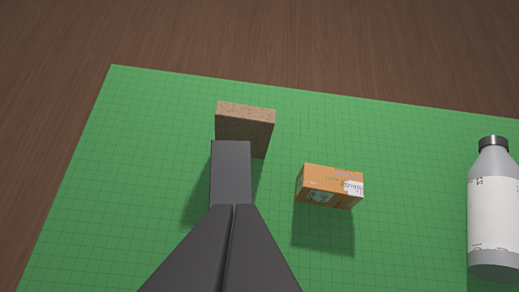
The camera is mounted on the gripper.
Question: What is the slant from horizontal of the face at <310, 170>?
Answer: 0°

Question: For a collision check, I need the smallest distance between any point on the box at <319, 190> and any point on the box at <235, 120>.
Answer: 4.2 cm

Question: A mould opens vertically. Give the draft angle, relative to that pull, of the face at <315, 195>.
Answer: 0°

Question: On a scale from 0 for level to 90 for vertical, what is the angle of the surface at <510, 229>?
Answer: 19°

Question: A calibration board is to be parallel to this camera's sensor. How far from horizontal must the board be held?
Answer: 30°

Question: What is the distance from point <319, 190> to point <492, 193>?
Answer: 18.6 cm

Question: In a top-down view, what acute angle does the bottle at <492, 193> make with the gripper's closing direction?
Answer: 71°

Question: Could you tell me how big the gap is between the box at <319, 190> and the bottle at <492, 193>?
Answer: 12.2 cm

